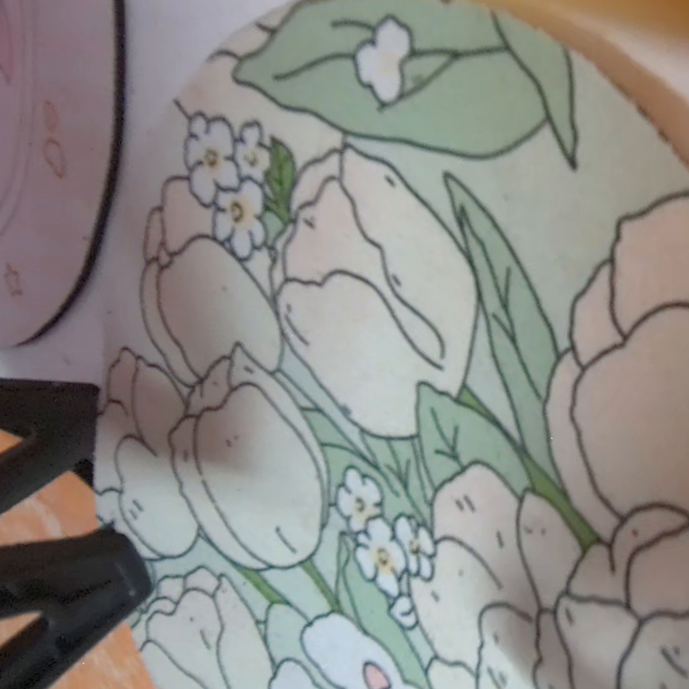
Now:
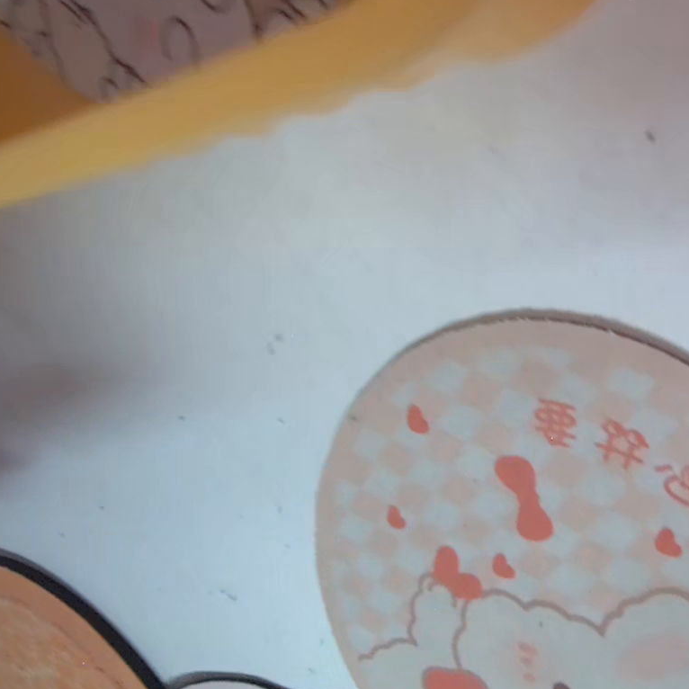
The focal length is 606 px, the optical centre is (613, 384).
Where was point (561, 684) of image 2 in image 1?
out of view
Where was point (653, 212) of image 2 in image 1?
out of view
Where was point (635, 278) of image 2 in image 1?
out of view
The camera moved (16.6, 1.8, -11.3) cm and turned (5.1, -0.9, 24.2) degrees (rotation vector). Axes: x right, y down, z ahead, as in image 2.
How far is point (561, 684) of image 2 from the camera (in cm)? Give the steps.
Match in image 1: out of view, so can't triangulate
Depth ≈ 19.4 cm
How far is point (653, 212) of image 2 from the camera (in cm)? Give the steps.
Match in image 1: out of view, so can't triangulate
Depth ≈ 14.6 cm
